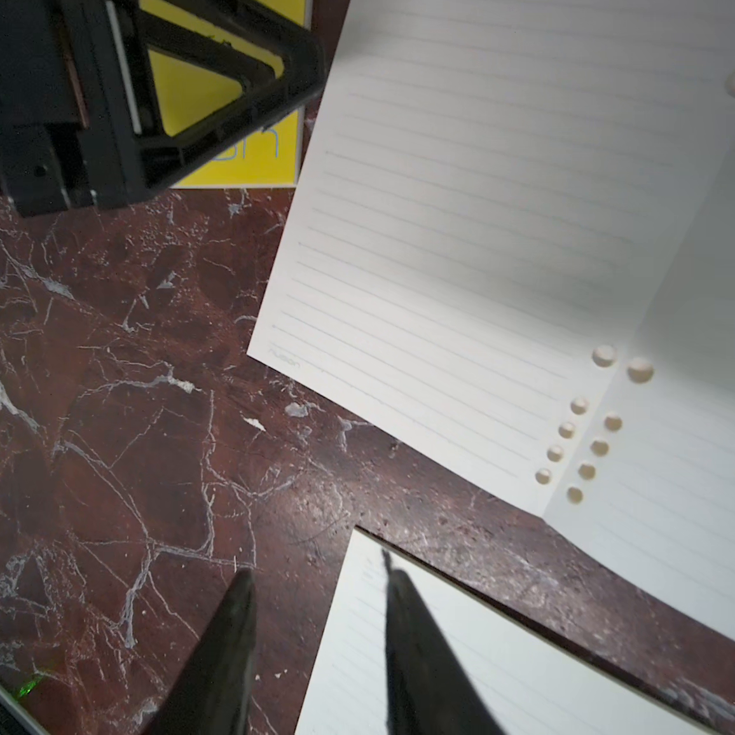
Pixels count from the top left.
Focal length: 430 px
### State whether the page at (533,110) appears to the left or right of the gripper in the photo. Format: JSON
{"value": "right"}

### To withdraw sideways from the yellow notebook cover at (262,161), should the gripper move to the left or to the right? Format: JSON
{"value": "right"}

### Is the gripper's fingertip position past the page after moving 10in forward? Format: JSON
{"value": true}

